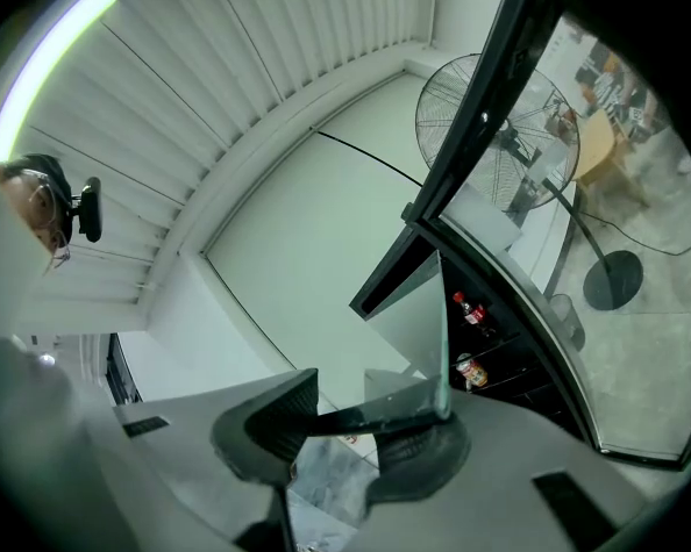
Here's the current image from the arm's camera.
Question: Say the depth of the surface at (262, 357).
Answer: 43.9 in

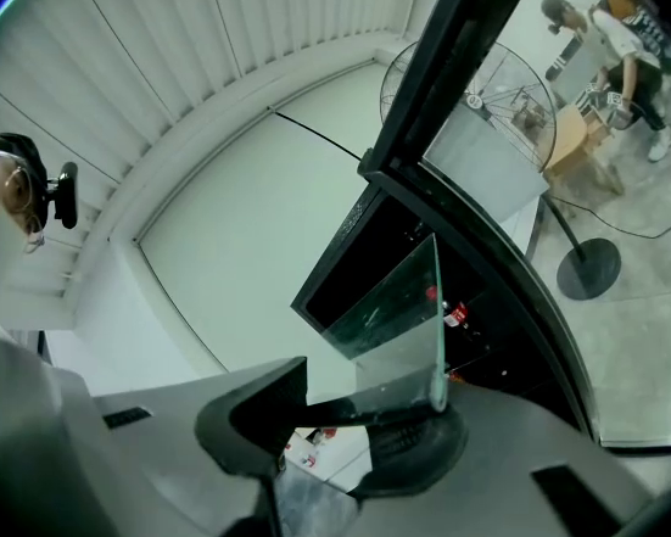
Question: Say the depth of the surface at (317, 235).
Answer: 45.3 in

